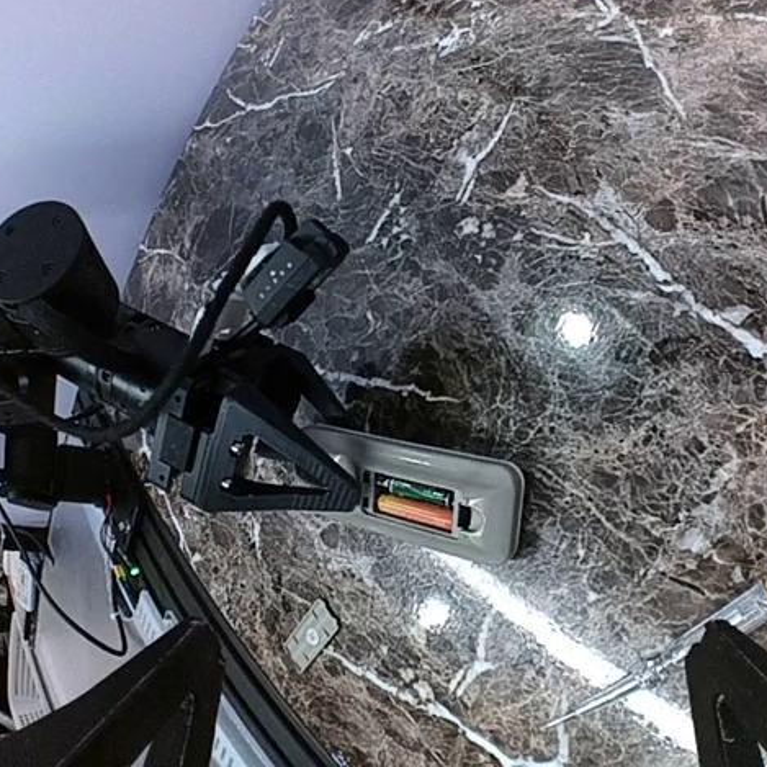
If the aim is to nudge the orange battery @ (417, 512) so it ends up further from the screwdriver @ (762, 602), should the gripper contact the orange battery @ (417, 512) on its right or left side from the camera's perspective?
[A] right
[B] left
A
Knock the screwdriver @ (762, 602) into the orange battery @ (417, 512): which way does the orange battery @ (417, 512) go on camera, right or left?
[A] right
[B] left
B
